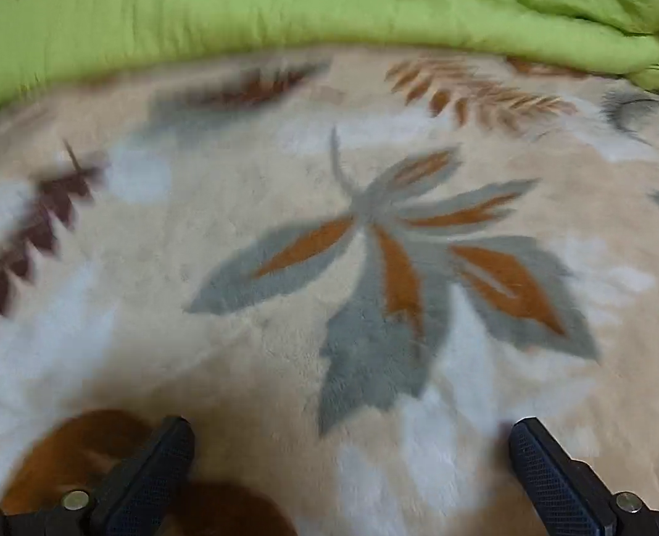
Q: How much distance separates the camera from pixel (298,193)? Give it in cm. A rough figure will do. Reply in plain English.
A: The estimated depth of pixel (298,193) from the camera is 18 cm.
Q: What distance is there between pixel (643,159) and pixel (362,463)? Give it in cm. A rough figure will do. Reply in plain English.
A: distance from pixel (643,159) to pixel (362,463) is roughly 30 cm
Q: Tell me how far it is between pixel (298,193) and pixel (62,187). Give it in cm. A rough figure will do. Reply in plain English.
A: The vector from pixel (298,193) to pixel (62,187) has a length of 16 cm.
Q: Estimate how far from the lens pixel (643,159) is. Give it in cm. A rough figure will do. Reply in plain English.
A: The depth of pixel (643,159) is 21 cm.
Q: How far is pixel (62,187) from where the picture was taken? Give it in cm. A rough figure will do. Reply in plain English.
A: From the viewpoint of this photo, pixel (62,187) is 19 cm away.
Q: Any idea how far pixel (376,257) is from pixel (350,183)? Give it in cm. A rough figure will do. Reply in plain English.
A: A straight line from pixel (376,257) to pixel (350,183) would be 5 cm long.
